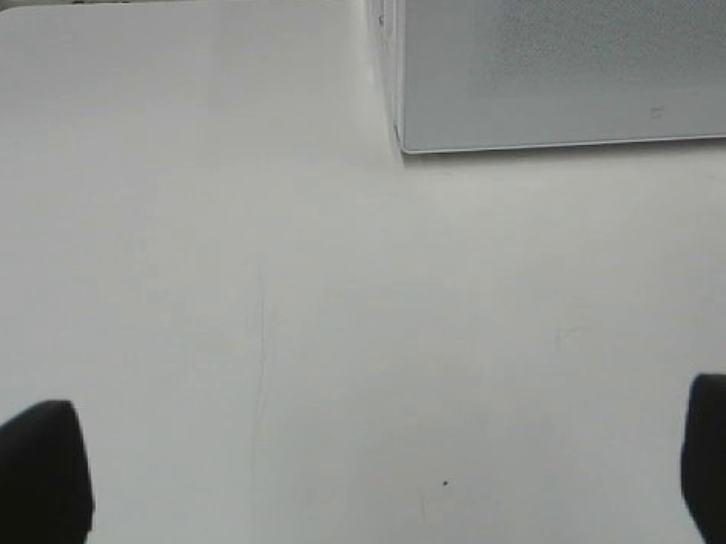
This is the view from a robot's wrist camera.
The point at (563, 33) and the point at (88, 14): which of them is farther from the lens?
the point at (88, 14)
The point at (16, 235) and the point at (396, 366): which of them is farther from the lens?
the point at (16, 235)
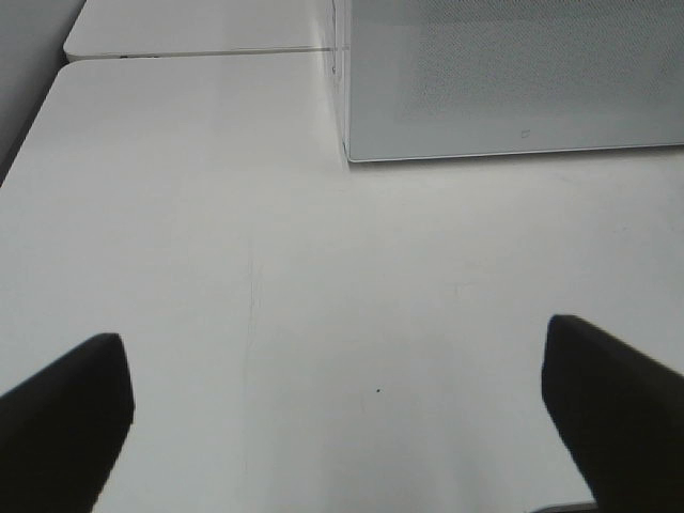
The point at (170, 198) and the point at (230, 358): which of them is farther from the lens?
the point at (170, 198)
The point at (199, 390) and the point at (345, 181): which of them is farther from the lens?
the point at (345, 181)
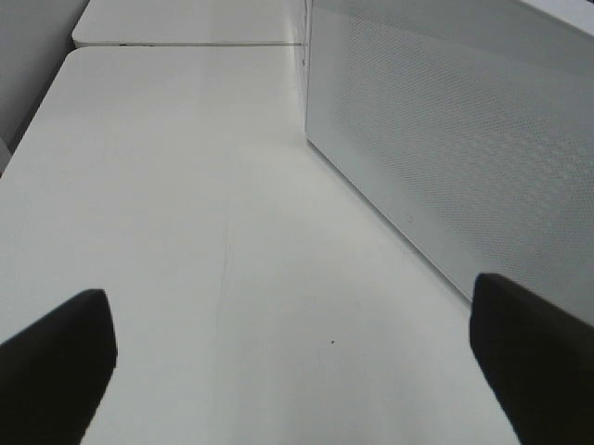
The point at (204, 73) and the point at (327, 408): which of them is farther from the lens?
the point at (204, 73)
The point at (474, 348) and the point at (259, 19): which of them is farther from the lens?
the point at (259, 19)
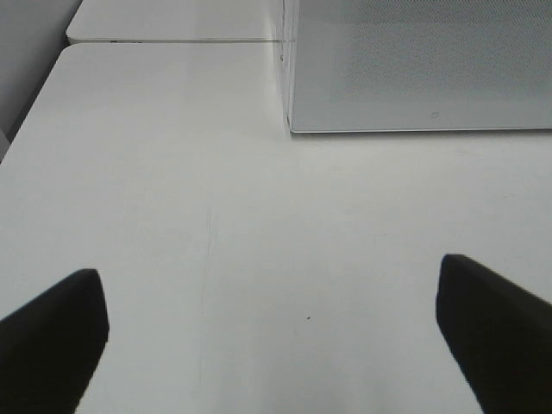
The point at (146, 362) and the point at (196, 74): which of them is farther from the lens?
the point at (196, 74)
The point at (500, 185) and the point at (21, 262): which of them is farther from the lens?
the point at (500, 185)
